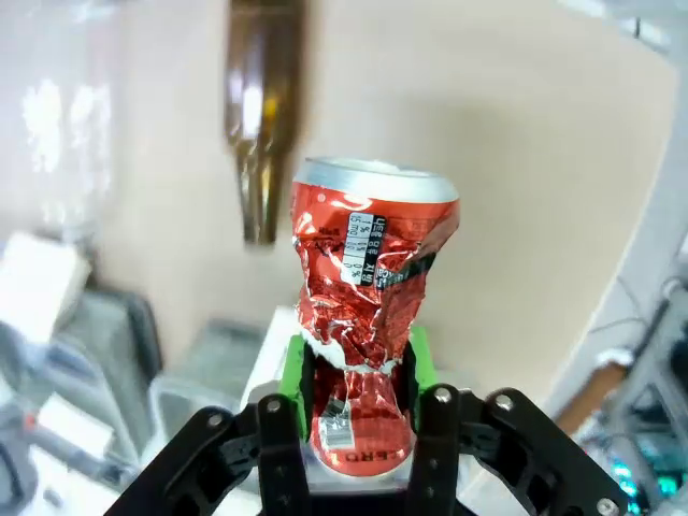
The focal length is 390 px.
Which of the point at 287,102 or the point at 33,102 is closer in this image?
the point at 287,102

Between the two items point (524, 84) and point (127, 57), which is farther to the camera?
point (127, 57)

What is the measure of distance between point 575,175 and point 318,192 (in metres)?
0.25

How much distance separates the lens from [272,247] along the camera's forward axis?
1.090 ft

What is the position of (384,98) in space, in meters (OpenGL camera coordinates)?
(0.029, 0.120, -0.262)

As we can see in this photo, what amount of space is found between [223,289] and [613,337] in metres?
1.48

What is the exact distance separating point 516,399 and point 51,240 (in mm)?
497

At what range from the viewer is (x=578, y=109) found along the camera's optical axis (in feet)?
0.78

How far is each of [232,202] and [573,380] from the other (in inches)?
61.24

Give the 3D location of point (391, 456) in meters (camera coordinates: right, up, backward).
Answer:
(0.018, -0.074, -0.139)

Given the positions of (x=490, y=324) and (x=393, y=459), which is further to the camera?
(x=490, y=324)

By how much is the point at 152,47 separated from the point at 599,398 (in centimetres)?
171.5

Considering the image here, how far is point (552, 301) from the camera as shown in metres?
0.31

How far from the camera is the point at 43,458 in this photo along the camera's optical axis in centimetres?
83.9

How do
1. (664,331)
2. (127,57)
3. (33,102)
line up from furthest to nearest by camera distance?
(664,331) → (33,102) → (127,57)

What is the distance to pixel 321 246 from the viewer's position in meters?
0.11

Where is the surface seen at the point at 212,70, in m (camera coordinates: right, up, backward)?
(-0.103, 0.153, -0.268)

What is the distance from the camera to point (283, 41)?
216 mm

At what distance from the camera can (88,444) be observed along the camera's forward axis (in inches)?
16.33

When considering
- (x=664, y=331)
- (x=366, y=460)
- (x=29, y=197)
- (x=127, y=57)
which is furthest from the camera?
(x=664, y=331)

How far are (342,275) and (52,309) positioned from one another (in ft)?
1.18

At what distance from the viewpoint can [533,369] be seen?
346 mm

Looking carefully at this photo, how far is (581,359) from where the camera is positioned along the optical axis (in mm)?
1316
